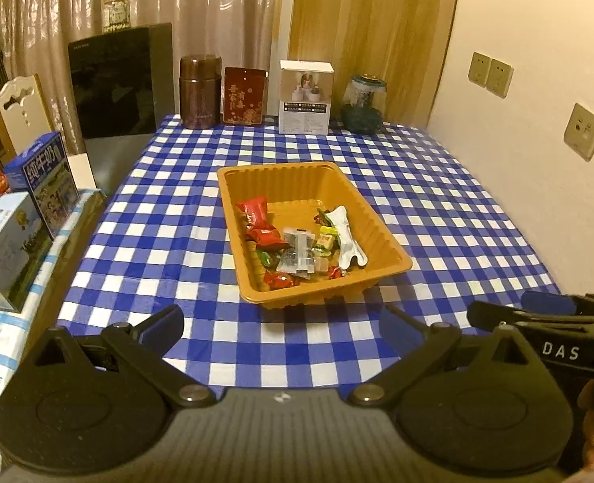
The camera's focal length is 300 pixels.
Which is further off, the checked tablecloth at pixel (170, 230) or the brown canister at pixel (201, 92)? brown canister
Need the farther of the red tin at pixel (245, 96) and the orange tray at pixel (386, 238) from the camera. red tin
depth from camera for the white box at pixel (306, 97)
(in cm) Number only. 69.5
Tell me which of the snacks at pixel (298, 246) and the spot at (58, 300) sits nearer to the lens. snacks at pixel (298, 246)
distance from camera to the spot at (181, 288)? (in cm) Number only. 36.5
